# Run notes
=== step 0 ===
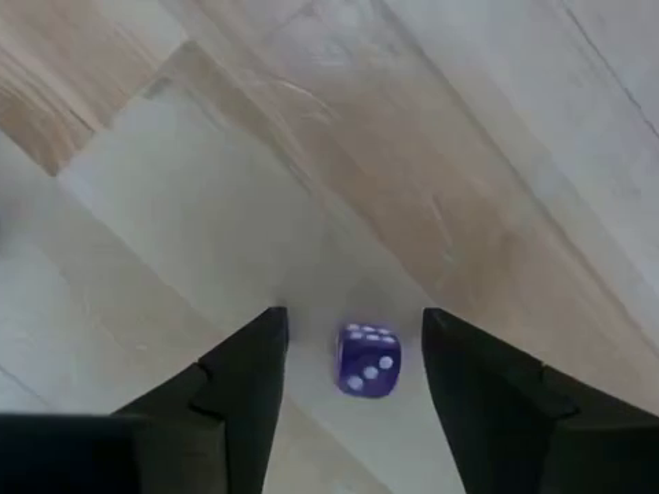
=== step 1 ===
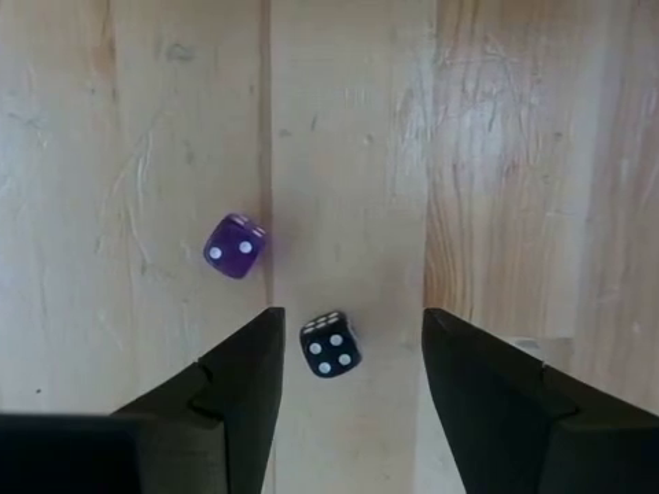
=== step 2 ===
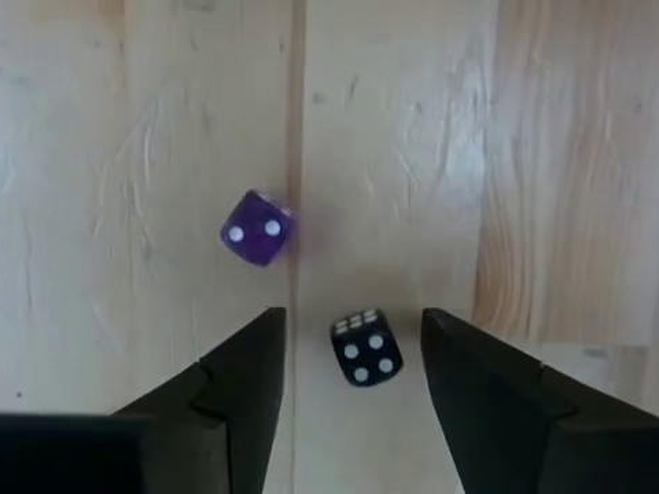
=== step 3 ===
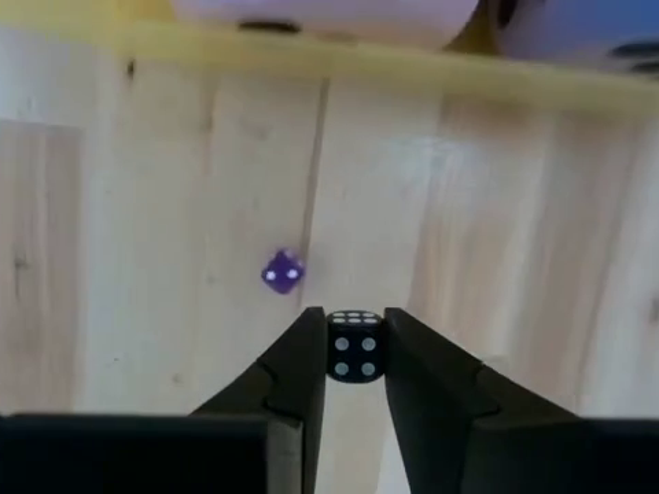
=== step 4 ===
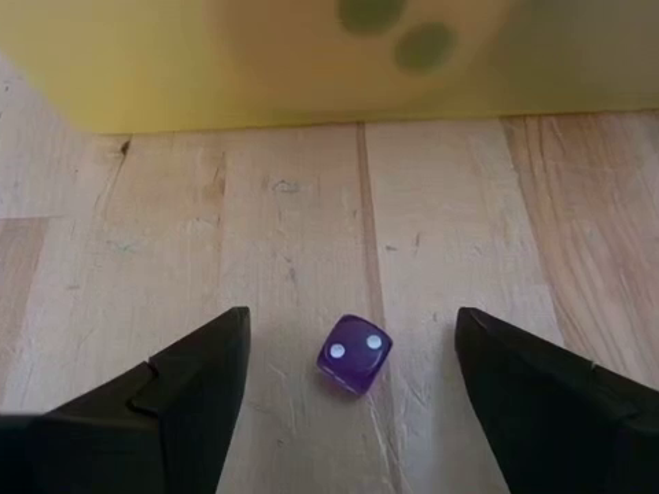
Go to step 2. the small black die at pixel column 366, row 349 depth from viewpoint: 10.3 cm
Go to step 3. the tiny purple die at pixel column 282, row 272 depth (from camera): 17.0 cm
